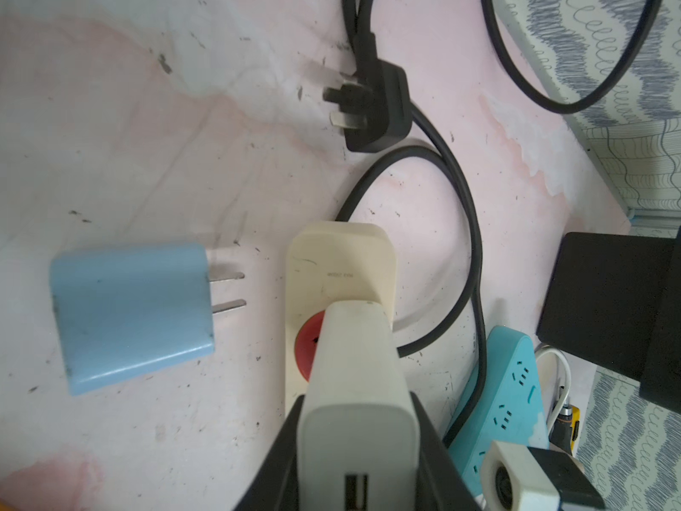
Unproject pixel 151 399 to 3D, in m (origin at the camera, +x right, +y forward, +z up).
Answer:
(-0.080, 0.127, -0.057)

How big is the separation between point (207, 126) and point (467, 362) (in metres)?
0.273

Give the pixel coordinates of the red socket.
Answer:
[307,349]

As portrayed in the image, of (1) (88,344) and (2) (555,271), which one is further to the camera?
(2) (555,271)

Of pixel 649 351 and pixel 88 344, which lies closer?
pixel 88 344

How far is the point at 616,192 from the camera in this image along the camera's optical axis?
19.87 inches

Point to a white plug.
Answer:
(357, 353)

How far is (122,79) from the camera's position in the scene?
0.105m

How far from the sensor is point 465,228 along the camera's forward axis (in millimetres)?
232

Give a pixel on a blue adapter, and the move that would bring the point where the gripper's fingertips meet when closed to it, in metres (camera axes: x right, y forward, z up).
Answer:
(129, 309), offset (-0.072, 0.000, 0.032)

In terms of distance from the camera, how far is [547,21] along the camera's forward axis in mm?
252

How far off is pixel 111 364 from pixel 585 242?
0.450m

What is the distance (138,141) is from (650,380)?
42.7cm

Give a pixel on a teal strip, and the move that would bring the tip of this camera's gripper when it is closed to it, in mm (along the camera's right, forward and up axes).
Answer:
(505,398), offset (144, 158, -73)

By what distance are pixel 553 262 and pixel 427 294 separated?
0.252 meters

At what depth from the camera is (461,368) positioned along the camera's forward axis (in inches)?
10.34

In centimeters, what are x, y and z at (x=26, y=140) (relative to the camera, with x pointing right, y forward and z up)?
(-9.9, 9.5, 3.4)

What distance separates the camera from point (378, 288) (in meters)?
0.119

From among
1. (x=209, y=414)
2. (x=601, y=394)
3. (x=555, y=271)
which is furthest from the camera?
(x=601, y=394)

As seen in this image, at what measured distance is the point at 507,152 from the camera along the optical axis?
0.830 feet

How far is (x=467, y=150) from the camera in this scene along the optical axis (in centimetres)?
21.9

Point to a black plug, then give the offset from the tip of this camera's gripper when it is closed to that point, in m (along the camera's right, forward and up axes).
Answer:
[377, 110], offset (0.012, 0.034, 0.111)
